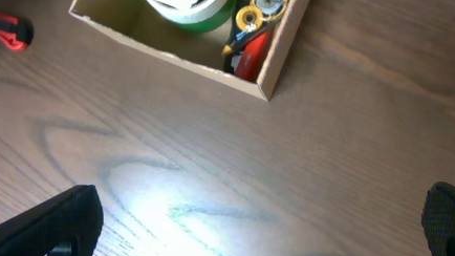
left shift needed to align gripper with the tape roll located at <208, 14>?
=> yes
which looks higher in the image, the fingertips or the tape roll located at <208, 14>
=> the tape roll located at <208, 14>
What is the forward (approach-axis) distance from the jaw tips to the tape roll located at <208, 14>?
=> roughly 0.264 m
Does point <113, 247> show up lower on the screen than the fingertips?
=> yes
